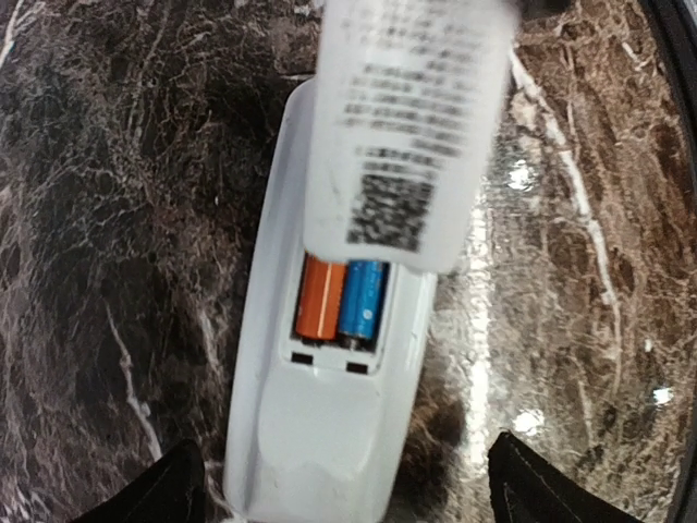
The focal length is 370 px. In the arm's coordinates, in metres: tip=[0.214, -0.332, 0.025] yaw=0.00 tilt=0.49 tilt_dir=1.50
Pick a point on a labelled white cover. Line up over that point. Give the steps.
Labelled white cover: pixel (412, 71)
Going straight down, the gripper lands at: (348, 461)
Offset right in the image ≈ 0.006 m
Offset up in the image ≈ 0.073 m
Image right, in the arm's axes = (cos(yaw), sin(yaw)) = (cos(0.00), sin(0.00)) = (1.000, 0.000)
Image up, in the arm's axes = (-sin(yaw), cos(yaw)) = (0.000, 1.000)
Move = offset right × image right + offset up × image up = 0.006 × (1.000, 0.000) + 0.073 × (0.000, 1.000) = (0.006, 0.073) m
Goal = tip + move = (0.214, -0.332) + (0.006, 0.073) = (0.220, -0.259) m
Distance to move = √(0.006² + 0.073²) = 0.073 m
Lined up before moving (within 0.02 m)? 0.073 ≥ 0.02, so no
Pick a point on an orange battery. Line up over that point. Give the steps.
Orange battery: pixel (322, 278)
Going straight down, the gripper lands at: (348, 461)
Offset right in the image ≈ -0.006 m
Offset up in the image ≈ 0.050 m
Image right, in the arm's axes = (cos(yaw), sin(yaw)) = (cos(0.00), sin(0.00)) = (1.000, 0.000)
Image up, in the arm's axes = (-sin(yaw), cos(yaw)) = (0.000, 1.000)
Move = offset right × image right + offset up × image up = -0.006 × (1.000, 0.000) + 0.050 × (0.000, 1.000) = (-0.006, 0.050) m
Goal = tip + move = (0.214, -0.332) + (-0.006, 0.050) = (0.208, -0.282) m
Distance to move = √((-0.006)² + 0.050²) = 0.050 m
Lined up before moving (within 0.02 m)? 0.050 ≥ 0.02, so no
